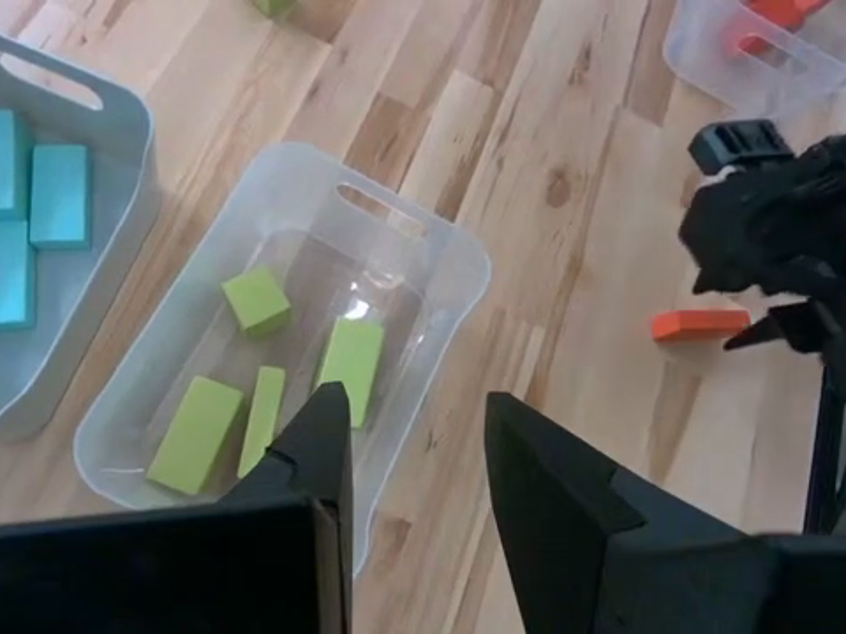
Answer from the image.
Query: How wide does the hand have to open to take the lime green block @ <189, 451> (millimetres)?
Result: 31 millimetres.
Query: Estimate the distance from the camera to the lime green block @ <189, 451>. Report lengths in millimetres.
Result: 312 millimetres.
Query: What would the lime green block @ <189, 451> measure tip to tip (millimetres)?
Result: 61 millimetres.
